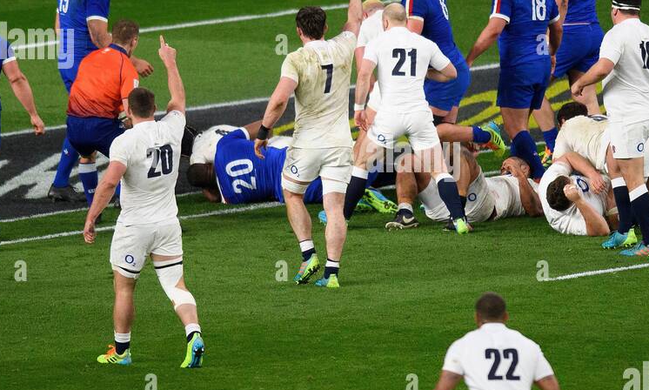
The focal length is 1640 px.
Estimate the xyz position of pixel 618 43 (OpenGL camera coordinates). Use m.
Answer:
(2.42, 1.24, -13.44)

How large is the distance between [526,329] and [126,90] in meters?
5.15

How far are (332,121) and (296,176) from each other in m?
0.52

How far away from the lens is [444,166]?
14.5 meters

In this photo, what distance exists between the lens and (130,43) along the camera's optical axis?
14.9 m

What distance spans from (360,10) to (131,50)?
7.11 feet

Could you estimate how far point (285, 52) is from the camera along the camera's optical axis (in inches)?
904

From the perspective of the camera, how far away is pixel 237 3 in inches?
1085

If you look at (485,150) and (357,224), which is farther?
(485,150)

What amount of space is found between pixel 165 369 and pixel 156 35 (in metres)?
15.1

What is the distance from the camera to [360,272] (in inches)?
542

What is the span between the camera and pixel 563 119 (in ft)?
49.0

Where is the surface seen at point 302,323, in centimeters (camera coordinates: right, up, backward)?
(-16, -94, -1210)

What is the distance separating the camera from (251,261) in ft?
47.5

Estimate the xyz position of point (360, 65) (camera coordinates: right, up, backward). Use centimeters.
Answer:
(31, 109, -1391)

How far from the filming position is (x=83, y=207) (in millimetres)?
17443

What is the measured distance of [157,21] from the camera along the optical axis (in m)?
26.6

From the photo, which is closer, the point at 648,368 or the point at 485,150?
the point at 648,368

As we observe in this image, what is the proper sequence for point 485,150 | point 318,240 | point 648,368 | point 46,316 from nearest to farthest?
point 648,368
point 46,316
point 318,240
point 485,150

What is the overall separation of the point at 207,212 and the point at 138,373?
5.99 metres

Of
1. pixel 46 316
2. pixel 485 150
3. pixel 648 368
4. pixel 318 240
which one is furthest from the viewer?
pixel 485 150

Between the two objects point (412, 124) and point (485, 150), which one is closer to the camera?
point (412, 124)

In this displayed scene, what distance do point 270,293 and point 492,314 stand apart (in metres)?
5.48
